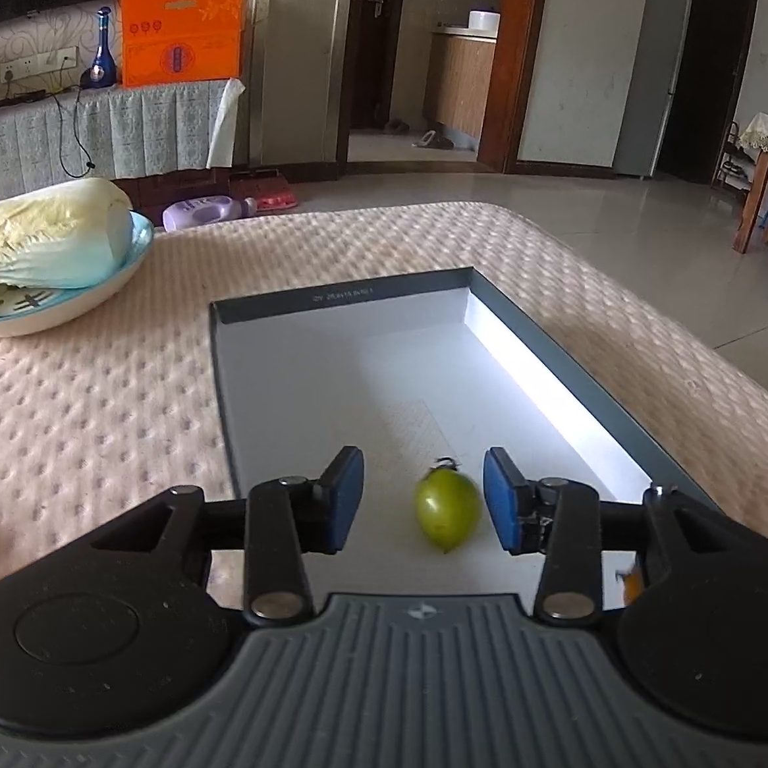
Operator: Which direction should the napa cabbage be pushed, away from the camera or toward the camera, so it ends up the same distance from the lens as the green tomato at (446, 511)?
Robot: toward the camera
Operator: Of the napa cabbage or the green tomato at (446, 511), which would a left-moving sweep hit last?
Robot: the napa cabbage
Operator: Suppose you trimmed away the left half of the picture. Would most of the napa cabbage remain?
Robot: no
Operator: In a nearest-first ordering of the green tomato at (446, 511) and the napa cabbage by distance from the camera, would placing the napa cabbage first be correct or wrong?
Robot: wrong
